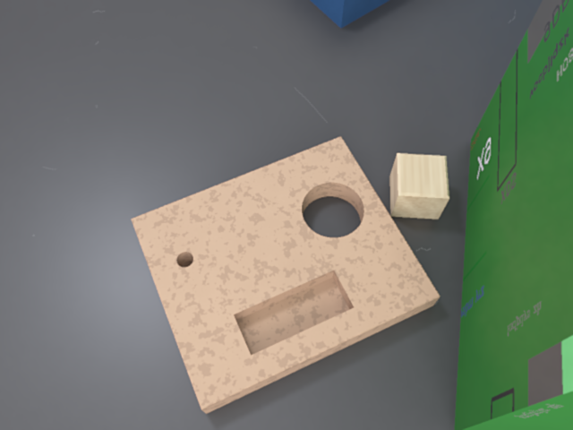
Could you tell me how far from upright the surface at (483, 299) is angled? Approx. 0 degrees
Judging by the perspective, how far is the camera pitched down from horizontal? Approx. 63 degrees
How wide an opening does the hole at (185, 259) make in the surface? Approx. 8 mm
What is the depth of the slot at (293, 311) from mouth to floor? Approx. 10 mm
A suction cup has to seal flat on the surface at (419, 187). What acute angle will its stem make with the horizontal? Approx. 90 degrees
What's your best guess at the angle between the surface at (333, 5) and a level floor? Approx. 90 degrees
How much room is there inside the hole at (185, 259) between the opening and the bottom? Approx. 12 mm
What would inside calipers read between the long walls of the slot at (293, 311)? Approx. 20 mm
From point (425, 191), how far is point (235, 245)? Approx. 95 mm
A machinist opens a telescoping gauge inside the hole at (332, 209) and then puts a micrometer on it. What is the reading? Approx. 31 mm
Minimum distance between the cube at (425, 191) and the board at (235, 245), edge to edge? Approx. 5 mm
